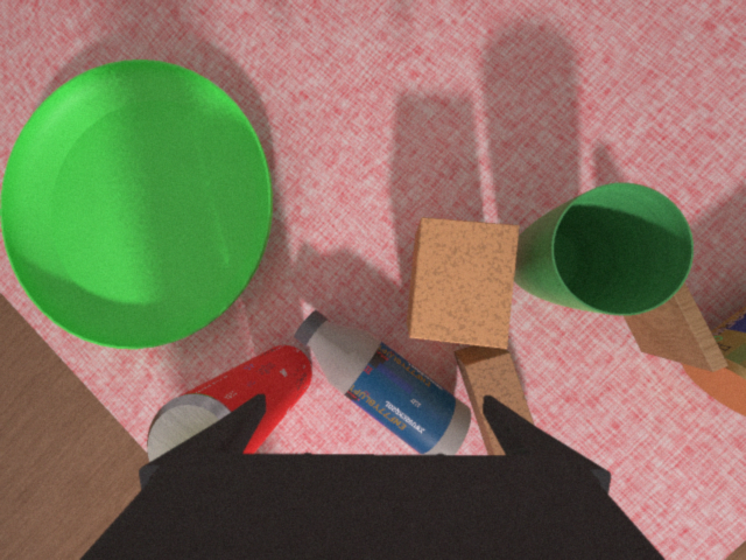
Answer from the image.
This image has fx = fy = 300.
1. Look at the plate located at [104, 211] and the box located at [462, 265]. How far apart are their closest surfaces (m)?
approximately 0.128 m
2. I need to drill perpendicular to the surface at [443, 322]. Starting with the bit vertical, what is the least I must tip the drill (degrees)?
approximately 0°
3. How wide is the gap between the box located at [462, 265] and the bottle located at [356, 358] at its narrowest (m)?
approximately 0.023 m
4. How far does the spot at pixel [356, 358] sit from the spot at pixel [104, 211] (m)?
approximately 0.294 m
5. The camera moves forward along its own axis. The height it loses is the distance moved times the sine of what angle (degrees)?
approximately 85°
